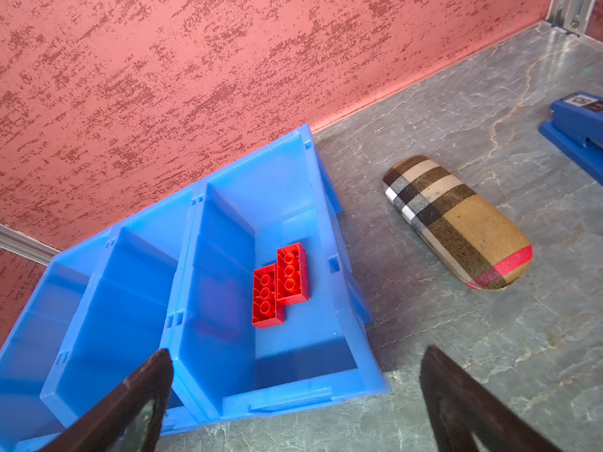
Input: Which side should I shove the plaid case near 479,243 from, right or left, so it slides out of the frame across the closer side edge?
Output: left
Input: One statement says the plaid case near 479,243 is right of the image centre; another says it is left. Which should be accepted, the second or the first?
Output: the first
